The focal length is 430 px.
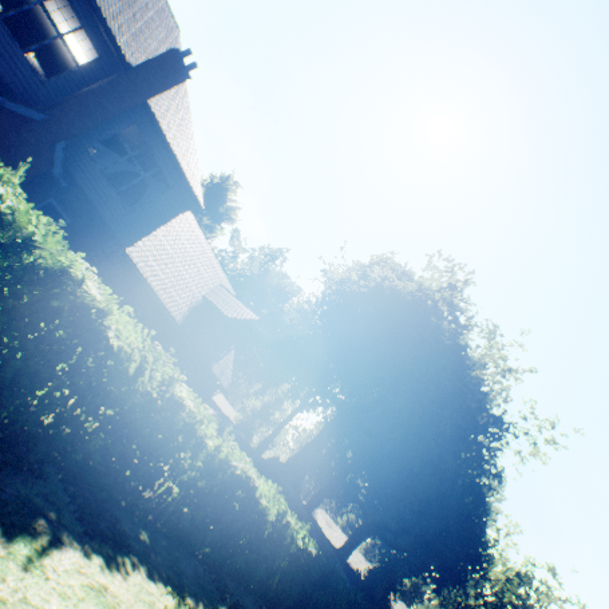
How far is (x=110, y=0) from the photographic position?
42.9 ft

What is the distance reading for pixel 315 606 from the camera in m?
18.3

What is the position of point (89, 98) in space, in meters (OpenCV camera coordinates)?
(-6.78, -6.56, 13.13)

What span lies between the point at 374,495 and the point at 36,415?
56.0m

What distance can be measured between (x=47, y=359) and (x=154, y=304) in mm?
12577

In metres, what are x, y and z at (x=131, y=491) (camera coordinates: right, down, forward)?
(-3.36, 3.60, 8.89)

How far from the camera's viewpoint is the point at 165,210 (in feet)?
56.2

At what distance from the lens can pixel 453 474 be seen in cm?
5155

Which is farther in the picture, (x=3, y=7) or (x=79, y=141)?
(x=3, y=7)

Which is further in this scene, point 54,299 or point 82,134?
point 82,134

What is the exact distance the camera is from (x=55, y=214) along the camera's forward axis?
49.0ft

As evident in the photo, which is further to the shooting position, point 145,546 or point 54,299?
point 145,546

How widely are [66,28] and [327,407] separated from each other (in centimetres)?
5271

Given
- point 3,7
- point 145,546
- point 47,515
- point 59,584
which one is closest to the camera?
point 59,584

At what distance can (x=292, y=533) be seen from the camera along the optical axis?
14.5 meters

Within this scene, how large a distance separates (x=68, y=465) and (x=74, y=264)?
392 centimetres

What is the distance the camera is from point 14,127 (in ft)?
40.6

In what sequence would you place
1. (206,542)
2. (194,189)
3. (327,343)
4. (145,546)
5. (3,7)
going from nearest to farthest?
(145,546) → (206,542) → (194,189) → (3,7) → (327,343)

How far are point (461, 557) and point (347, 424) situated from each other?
68.5ft

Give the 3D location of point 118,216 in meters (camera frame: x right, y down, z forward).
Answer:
(-6.98, -3.42, 16.08)

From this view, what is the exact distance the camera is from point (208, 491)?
11212 millimetres

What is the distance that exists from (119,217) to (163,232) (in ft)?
12.4

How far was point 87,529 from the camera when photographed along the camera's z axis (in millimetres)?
6885
